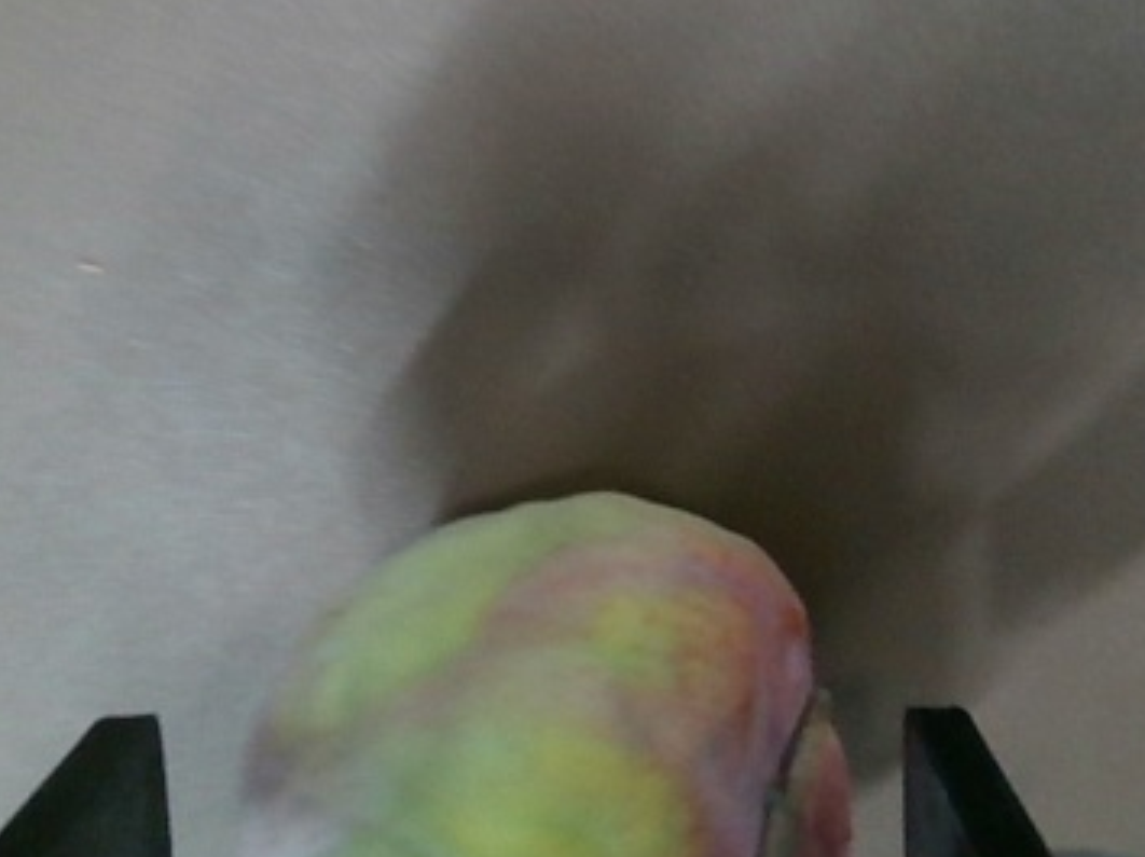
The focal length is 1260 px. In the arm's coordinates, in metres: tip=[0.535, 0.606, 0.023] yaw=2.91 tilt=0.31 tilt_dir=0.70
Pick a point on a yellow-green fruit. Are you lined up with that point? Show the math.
Yellow-green fruit: pixel (548, 797)
Going straight down, the gripper lands at: (570, 637)
Error right in the picture ≈ 0.011 m
Error up in the picture ≈ 0.027 m, ignoring height (the point only appears below the landing spot because of the viewpoint)
Picture right, in the arm's axes = (cos(yaw), sin(yaw)) = (cos(2.91), sin(2.91)) = (-0.973, 0.230)
Picture up, in the arm's axes = (-sin(yaw), cos(yaw)) = (-0.230, -0.973)
Move = error right × picture right + error up × picture up = 0.011 × (-0.973, 0.230) + 0.027 × (-0.230, -0.973) = (-0.017, -0.024) m
Target = tip + move = (0.535, 0.606) + (-0.017, -0.024) = (0.518, 0.582) m
Distance to move = √((-0.017)² + (-0.024)²) = 0.029 m
Lined up (within 0.02 m)? 0.029 ≥ 0.02, so no
